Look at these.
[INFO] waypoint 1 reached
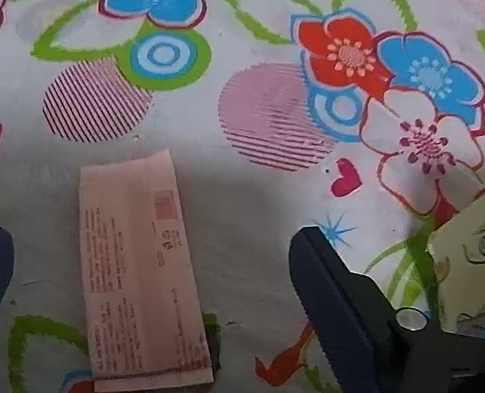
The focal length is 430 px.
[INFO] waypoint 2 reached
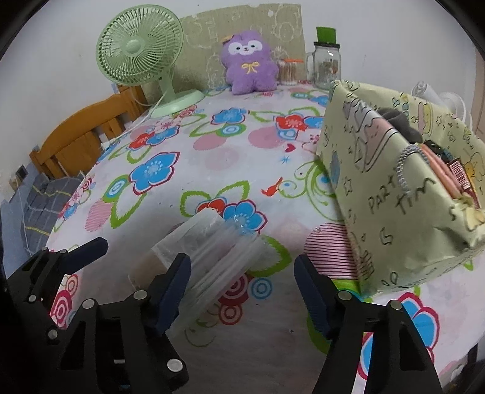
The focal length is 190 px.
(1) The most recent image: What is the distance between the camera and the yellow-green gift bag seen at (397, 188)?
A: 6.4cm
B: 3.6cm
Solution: A
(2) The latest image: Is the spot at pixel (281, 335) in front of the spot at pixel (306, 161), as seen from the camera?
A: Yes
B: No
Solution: A
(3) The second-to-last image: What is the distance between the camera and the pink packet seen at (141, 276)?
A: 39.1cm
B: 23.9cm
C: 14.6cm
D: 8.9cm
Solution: C
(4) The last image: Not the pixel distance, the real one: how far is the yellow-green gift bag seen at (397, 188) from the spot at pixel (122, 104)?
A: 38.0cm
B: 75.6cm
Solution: B
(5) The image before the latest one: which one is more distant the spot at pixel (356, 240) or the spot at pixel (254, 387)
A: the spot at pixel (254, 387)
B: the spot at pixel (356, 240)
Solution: B
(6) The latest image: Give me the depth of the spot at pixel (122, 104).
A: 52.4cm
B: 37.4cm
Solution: A
